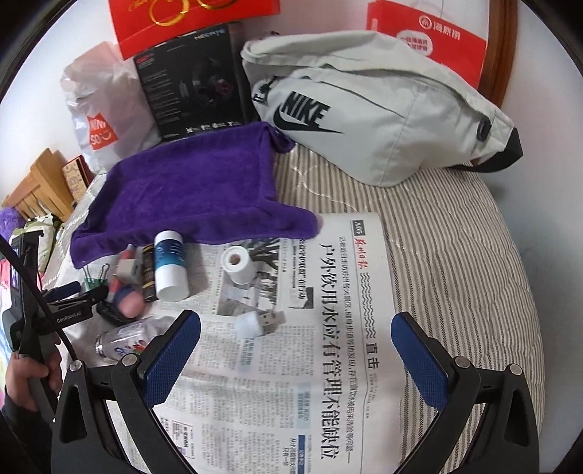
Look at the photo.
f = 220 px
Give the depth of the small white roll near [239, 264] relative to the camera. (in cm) 20.4
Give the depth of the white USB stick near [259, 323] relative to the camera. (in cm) 18.5
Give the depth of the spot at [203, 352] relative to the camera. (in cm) 18.4
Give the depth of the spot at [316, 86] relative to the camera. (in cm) 25.2
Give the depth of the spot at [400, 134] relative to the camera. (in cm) 20.6
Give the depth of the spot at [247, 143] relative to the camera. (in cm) 34.4
